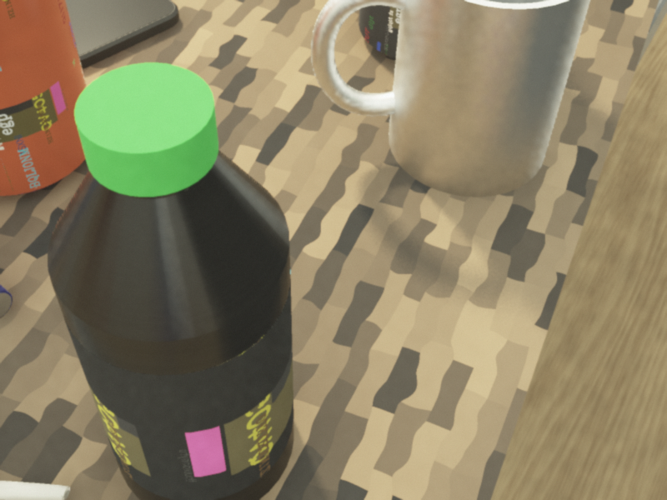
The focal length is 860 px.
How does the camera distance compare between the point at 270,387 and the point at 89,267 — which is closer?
the point at 89,267

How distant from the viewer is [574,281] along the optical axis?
4.173ft

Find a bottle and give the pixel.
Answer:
(177, 292)

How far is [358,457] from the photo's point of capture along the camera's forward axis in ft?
0.98

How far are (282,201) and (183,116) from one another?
19.0cm

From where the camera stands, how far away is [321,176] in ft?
1.27

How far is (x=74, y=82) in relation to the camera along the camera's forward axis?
35.7cm

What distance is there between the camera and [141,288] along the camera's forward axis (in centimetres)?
19.9

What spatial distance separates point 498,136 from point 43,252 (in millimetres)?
193

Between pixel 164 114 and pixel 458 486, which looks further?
pixel 458 486

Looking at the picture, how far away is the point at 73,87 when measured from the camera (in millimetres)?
357

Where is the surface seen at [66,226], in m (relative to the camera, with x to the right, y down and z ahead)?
(-0.065, -0.006, 0.210)

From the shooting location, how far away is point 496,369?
32.3 cm

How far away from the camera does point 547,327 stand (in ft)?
1.10

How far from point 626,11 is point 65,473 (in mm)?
374

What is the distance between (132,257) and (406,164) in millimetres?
210

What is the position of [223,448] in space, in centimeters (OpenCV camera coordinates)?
(-3.2, 5.7, 24.9)

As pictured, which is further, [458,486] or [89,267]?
[458,486]
